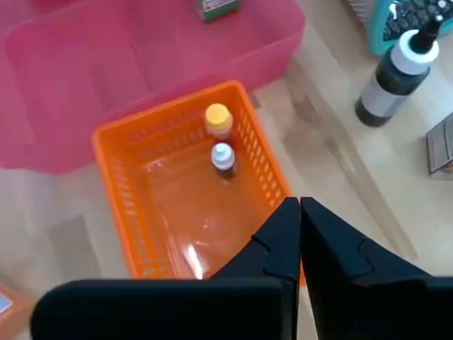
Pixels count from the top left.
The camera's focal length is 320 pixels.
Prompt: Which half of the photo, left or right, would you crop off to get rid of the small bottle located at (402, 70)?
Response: Right.

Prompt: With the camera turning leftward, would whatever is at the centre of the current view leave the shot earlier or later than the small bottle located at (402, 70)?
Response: Later.

